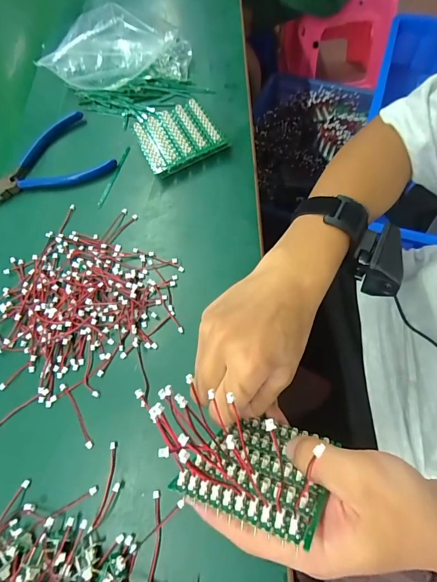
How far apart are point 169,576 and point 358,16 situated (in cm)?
136.4

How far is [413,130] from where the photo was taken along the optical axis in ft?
0.889

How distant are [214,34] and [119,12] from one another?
0.461ft

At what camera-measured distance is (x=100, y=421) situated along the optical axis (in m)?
0.299

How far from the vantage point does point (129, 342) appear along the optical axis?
31.4 centimetres

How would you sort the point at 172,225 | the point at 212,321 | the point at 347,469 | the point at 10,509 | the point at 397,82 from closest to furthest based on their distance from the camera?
the point at 347,469 < the point at 212,321 < the point at 10,509 < the point at 172,225 < the point at 397,82

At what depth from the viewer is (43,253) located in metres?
0.360

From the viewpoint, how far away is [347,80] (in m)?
1.478

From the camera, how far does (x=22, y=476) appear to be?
29.6 centimetres

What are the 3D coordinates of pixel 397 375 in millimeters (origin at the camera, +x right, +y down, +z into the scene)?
(220, 102, 406)

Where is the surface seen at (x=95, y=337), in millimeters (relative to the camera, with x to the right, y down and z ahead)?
(-109, 39, 320)

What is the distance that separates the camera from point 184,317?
31.5cm

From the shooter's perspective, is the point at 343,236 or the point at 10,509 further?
the point at 10,509

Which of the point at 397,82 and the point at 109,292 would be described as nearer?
the point at 109,292

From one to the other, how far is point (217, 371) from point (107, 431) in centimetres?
13.1

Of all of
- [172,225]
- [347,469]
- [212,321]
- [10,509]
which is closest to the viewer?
[347,469]

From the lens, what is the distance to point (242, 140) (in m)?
0.369

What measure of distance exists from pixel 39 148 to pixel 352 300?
45.9 centimetres

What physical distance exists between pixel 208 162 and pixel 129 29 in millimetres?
217

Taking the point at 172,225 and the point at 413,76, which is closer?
the point at 172,225

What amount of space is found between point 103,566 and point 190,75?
0.510 metres

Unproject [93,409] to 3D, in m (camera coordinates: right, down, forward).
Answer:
(-0.101, 0.095, 0.302)

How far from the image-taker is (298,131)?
0.800 metres
